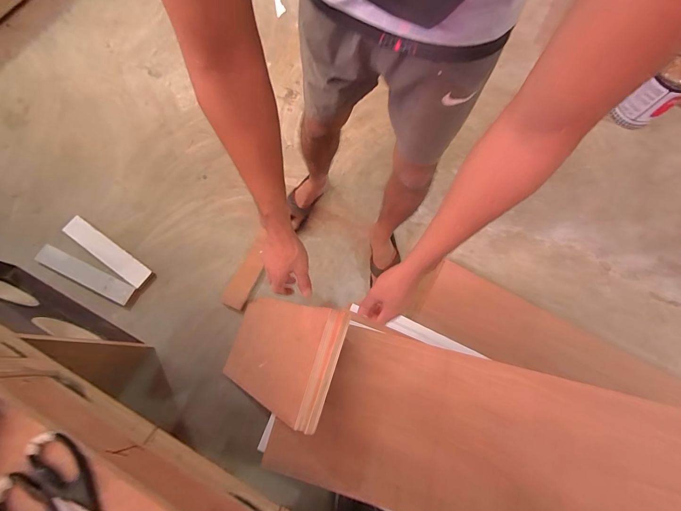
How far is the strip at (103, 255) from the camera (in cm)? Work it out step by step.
Endpoints: (68, 222), (146, 281)
Real size ≈ 33.4 cm
Apparent size = √((146 − 68)² + (281 − 222)²) = 98 px
Focal length ≈ 330 px
Distance from the camera = focal length × real size / apparent size = 330 × 33.4 / 98 = 112.5 cm
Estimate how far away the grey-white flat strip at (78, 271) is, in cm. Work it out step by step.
Endpoints: (38, 251), (130, 297)
Real size ≈ 34.4 cm
Apparent size = √((130 − 38)² + (297 − 251)²) = 103 px
Distance from the camera = focal length × real size / apparent size = 330 × 34.4 / 103 = 110.2 cm
